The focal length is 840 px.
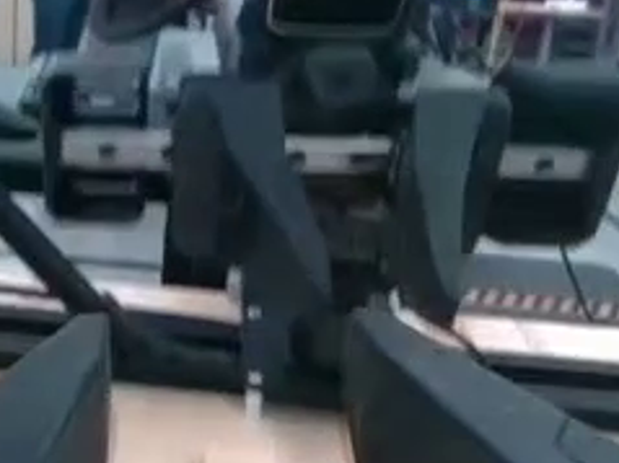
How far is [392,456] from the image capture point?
3.91 inches

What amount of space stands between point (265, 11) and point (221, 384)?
1.262ft

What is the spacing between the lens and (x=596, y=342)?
0.755m

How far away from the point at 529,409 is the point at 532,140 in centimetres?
21.8

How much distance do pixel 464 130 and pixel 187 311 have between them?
1.598ft

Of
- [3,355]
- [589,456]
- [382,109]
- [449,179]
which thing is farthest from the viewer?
[3,355]

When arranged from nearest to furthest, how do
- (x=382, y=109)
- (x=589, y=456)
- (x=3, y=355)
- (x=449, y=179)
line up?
(x=589, y=456), (x=449, y=179), (x=382, y=109), (x=3, y=355)

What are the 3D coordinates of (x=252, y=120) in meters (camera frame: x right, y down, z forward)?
(-0.017, -0.033, 0.247)

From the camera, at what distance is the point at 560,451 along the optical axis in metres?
0.074

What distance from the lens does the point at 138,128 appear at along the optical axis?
10.39 inches

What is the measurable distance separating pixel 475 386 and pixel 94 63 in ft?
0.648

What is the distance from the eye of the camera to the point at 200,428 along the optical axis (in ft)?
1.846

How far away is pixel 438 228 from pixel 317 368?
0.387 meters

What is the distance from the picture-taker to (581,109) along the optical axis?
28.6cm

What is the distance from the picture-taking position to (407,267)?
0.249 m

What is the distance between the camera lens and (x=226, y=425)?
1.874 feet

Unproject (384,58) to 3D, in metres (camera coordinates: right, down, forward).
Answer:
(0.023, -0.055, 0.275)

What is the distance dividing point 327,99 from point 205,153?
0.136 feet

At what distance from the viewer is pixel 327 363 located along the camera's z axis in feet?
2.002

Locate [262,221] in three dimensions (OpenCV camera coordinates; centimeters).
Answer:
(-1.4, -0.3, 24.6)

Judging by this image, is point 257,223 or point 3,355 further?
point 3,355

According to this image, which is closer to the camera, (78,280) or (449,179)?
(449,179)
